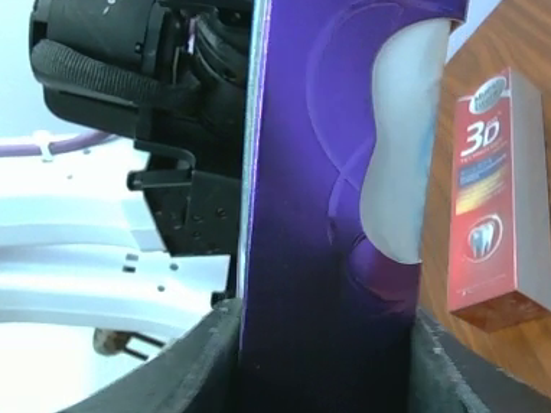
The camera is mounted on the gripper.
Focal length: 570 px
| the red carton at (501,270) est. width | 0.07 metres |
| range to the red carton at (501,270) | 0.35 metres |
